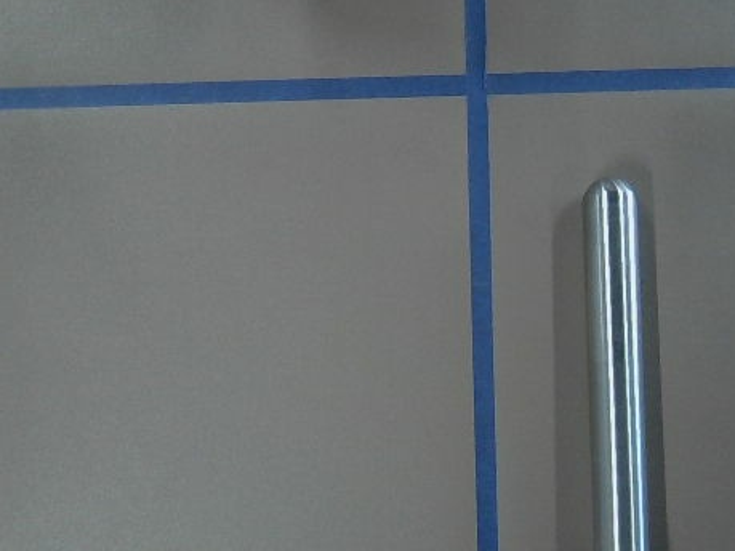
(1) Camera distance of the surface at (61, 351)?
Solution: About 14.4 in from the camera.
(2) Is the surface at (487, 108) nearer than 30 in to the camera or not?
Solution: yes
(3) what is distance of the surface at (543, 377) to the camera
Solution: 13.6 in.
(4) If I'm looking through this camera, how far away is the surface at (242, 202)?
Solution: The depth is 14.1 in.
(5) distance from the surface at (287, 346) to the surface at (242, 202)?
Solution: About 2.8 in apart.
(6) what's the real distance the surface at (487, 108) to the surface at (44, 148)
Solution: About 8.2 in, straight-line.
